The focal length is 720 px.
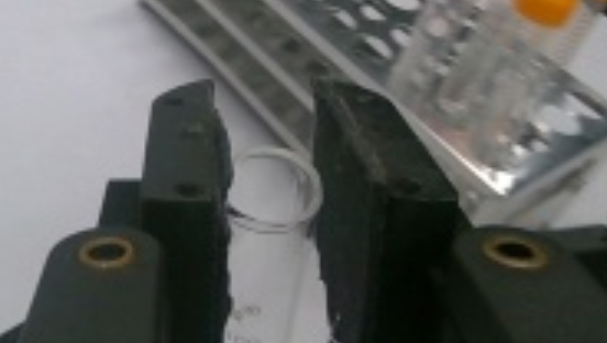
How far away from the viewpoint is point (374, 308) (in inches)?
3.37

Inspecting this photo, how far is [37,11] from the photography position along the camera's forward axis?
387mm

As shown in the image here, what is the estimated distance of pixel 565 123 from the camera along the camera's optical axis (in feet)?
1.04

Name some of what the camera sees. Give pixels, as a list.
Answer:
- clear uncapped tube (272, 216)

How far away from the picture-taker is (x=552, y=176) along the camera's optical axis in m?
0.30

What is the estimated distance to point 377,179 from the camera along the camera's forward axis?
3.33 inches

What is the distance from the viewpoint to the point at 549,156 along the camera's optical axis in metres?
0.30

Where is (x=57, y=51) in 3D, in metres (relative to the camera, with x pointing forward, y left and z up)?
(0.368, 0.132, 0.065)

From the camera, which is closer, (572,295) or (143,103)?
(572,295)

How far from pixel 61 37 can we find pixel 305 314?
20.2 cm

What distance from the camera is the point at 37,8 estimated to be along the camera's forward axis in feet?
1.28

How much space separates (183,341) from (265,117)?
28.2cm

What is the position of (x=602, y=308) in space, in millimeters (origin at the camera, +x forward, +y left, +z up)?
(70, -26, -12)

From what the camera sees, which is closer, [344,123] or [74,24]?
[344,123]

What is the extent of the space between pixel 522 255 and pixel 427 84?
23.4cm

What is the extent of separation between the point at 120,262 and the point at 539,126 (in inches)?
10.57

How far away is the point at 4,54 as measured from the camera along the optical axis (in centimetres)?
35.5

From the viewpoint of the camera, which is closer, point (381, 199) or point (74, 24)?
point (381, 199)
